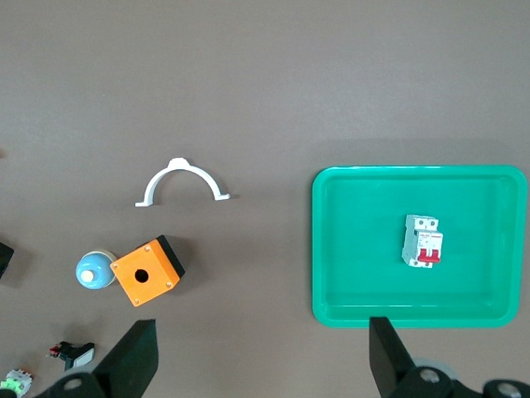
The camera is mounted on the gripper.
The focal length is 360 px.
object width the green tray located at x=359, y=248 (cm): 33.1
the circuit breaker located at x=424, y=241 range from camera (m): 0.529
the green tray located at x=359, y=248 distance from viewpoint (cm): 60.0
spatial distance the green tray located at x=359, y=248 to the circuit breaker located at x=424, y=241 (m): 0.109
